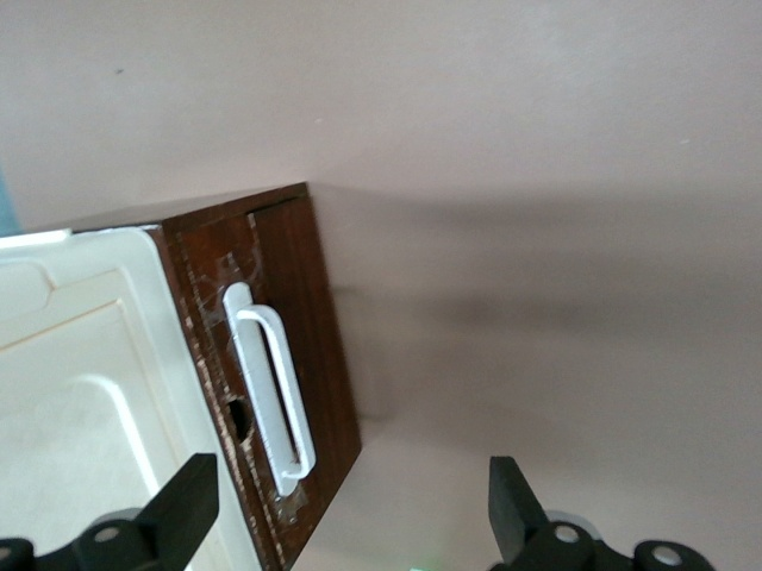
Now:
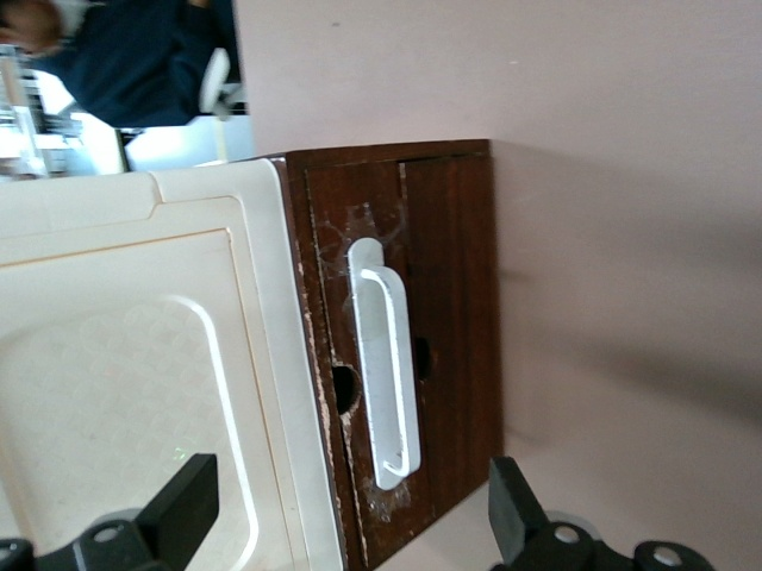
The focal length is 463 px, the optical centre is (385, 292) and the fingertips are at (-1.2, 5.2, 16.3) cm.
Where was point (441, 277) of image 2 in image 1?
[293, 304]
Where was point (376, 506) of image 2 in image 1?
[283, 512]
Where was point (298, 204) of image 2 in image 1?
[178, 265]
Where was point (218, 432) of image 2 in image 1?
[141, 494]
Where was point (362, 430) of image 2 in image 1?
[260, 450]
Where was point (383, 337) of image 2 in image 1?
[264, 365]
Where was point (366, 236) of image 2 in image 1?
[234, 281]
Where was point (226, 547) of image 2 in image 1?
out of view
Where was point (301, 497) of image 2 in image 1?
[221, 529]
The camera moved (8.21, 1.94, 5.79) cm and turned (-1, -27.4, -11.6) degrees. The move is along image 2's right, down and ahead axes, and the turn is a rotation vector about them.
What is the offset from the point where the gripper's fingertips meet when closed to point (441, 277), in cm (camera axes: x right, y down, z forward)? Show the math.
Same point in image 1: (293, 304)
Lens distortion: small
With the camera's turn undone = (293, 304) rotated by (1, 27.4, 11.6) degrees = (518, 300)
Shift in x = 518 - 441 = 77 px
Pixels from centre = 518 - 385 = 133 px
Depth = (focal length * move right - pixels from centre * move ahead) / shift = (463 * 8.21 - 133 * 5.79) / 77 = (3801.23 - 770.07) / 77 = 3031.16 / 77 = 39.4 cm
Right of the camera = (x - centre x) * depth / focal length = (441 - 385) * 39.4 / 463 = 4.8 cm
Down from the camera = (y - centre y) * depth / focal length = (277 - 292) * 39.4 / 463 = -1.3 cm
Offset = (right, down, depth) - fingertips = (4.8, -1.3, 39.4) - (-1.2, 5.2, 16.3) = (6.0, -6.5, 23.1) cm
Would the fingertips close on that exact spot? no
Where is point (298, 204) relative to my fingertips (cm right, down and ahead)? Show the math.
Same point in image 1: (178, 265)
Lens distortion: small
With the camera's turn undone = (178, 265) rotated by (1, 27.4, 11.6) degrees = (420, 243)
Shift in x = 420 - 298 = 122 px
Pixels from centre = 420 - 385 = 35 px
Depth = (focal length * move right - pixels from centre * move ahead) / shift = (463 * 8.21 - 35 * 5.79) / 122 = (3801.23 - 202.65) / 122 = 3598.58 / 122 = 29.5 cm
Right of the camera = (x - centre x) * depth / focal length = (298 - 385) * 29.5 / 463 = -5.5 cm
Down from the camera = (y - centre y) * depth / focal length = (204 - 292) * 29.5 / 463 = -5.6 cm
Offset = (right, down, depth) - fingertips = (-5.5, -5.6, 29.5) - (-1.2, 5.2, 16.3) = (-4.3, -10.8, 13.2) cm
Would the fingertips close on that exact spot? no
